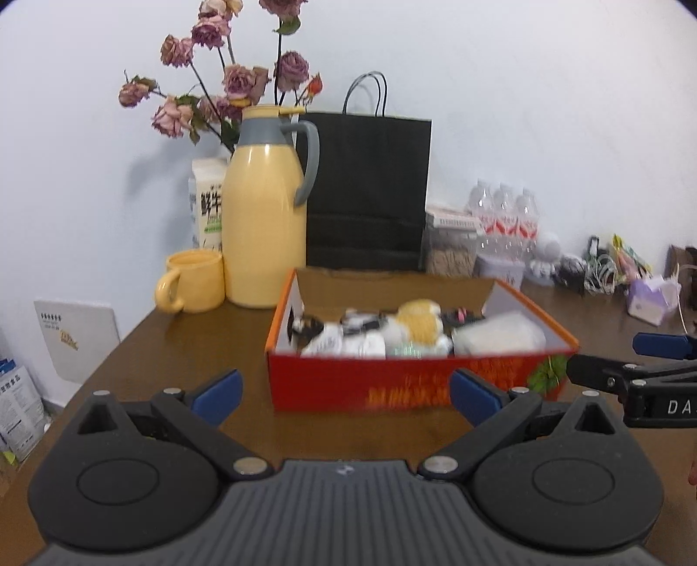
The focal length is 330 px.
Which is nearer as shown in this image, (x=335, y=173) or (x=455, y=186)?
(x=335, y=173)

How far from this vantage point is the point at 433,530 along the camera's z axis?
0.04 m

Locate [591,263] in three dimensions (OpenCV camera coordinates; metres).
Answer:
(0.669, -0.075, 0.704)

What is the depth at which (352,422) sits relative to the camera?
0.28m

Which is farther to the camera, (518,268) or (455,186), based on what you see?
(455,186)

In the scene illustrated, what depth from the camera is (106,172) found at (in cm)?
63.7

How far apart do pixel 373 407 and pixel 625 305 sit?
30.04 inches

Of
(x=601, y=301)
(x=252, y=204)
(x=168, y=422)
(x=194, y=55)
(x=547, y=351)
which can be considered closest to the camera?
(x=168, y=422)

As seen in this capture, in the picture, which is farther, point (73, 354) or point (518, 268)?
point (73, 354)

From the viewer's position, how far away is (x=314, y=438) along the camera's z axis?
26.4 cm

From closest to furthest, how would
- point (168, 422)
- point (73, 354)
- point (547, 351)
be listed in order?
point (168, 422), point (547, 351), point (73, 354)

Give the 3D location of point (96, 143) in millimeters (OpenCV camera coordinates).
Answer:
(-663, -393, 605)

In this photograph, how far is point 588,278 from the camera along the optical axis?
2.296 ft

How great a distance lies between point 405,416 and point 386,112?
0.61 m

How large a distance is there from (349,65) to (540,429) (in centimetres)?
73.9

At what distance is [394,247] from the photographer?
62.3 cm

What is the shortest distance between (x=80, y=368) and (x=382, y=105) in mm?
1239

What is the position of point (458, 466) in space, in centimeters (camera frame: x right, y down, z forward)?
(2.4, 3.7, 5.9)

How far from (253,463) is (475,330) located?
0.30 meters

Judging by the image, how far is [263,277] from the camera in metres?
0.48

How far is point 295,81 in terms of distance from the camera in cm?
44.6

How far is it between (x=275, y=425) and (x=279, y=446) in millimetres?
27

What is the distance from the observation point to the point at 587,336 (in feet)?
1.50
